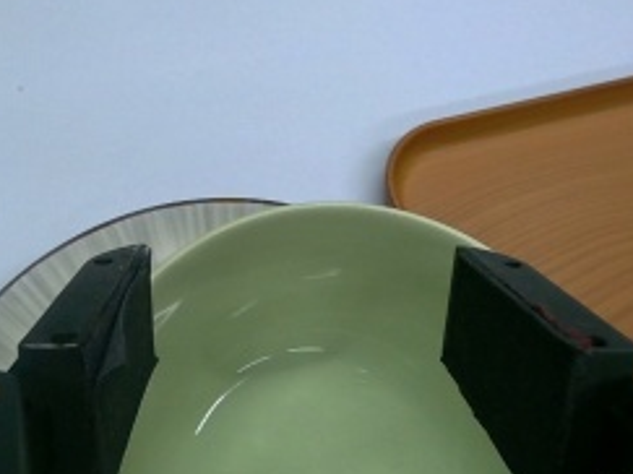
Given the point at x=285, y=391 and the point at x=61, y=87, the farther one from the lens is the point at x=61, y=87.
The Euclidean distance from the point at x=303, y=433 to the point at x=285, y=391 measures 1.3 centimeters.
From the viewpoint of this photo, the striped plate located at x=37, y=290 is 16.9 centimeters away.
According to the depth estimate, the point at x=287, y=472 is 16.3 centimeters from the camera.
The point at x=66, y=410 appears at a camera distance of 6.8 centimeters.
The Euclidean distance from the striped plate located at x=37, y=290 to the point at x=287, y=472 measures 9.5 centimeters.
